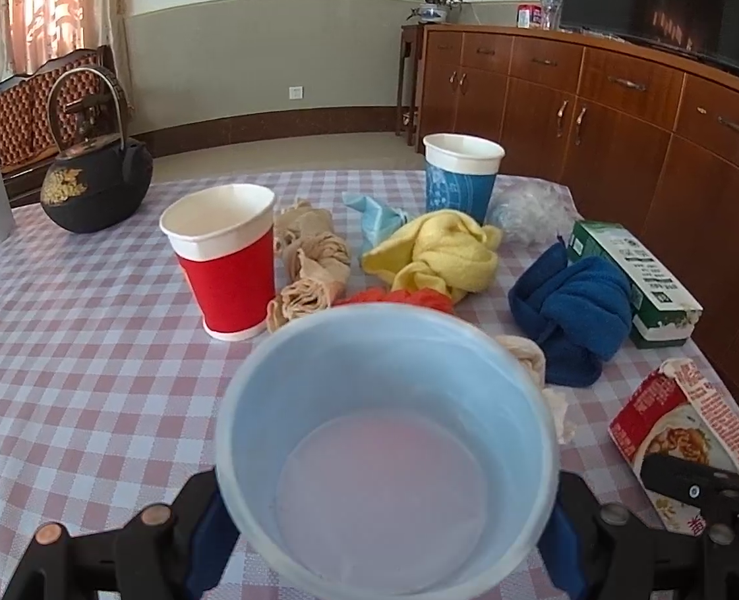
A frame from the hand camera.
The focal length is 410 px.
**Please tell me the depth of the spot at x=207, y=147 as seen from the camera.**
235.7 centimeters

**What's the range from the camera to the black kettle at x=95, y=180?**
34.1 centimeters

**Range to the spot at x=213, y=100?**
220.0 centimeters

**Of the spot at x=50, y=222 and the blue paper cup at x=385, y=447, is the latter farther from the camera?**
no

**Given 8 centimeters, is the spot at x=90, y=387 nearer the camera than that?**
no

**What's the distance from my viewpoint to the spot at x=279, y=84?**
226.9 centimeters

